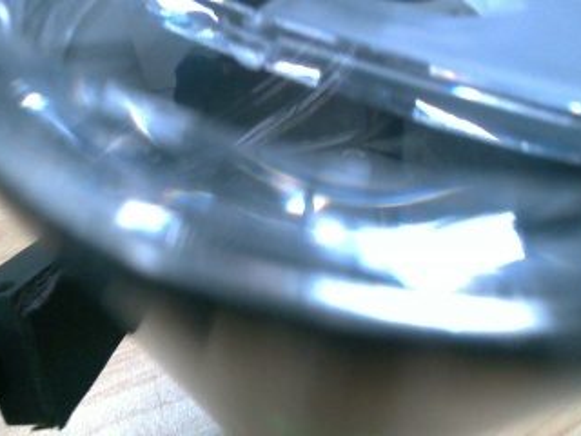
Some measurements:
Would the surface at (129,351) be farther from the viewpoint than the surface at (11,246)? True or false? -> False.
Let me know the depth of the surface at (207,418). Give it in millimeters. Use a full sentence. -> The camera is separated from the surface at (207,418) by 158mm.
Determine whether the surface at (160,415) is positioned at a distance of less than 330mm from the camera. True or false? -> True.
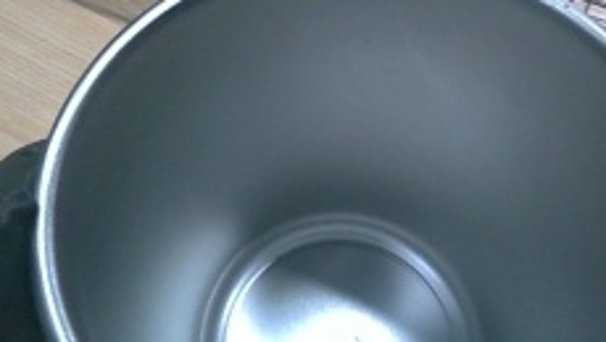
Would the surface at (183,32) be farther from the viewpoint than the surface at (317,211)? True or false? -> False.
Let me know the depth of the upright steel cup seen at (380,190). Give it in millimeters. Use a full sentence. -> The camera is separated from the upright steel cup seen at (380,190) by 111mm.
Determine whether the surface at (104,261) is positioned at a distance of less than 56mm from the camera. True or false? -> False.
